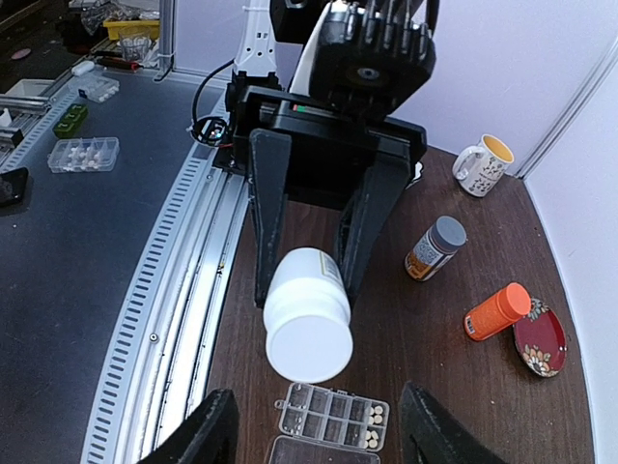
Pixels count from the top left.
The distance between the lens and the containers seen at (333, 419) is 0.348 m.
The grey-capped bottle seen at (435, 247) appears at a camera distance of 0.438 m.
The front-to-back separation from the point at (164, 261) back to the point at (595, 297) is 0.107 m.
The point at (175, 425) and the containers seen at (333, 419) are 0.186 m apart.
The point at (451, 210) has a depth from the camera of 0.629 m.
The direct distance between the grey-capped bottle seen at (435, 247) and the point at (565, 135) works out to 0.635 m.
